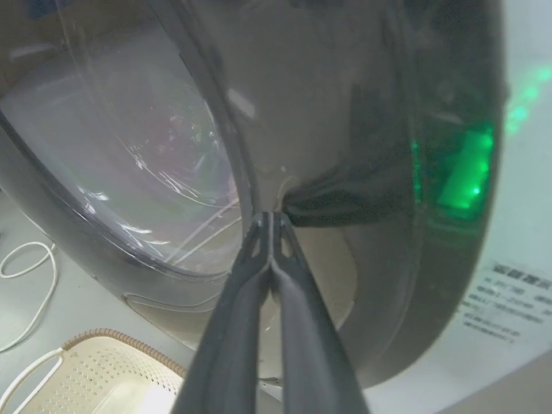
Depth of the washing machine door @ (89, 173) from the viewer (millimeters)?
317 mm
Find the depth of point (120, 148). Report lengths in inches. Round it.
12 in
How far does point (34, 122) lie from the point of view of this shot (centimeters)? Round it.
28 cm
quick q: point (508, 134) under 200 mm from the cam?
yep
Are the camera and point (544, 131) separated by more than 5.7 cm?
yep
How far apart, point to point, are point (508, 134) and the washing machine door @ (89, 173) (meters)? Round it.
0.37 m
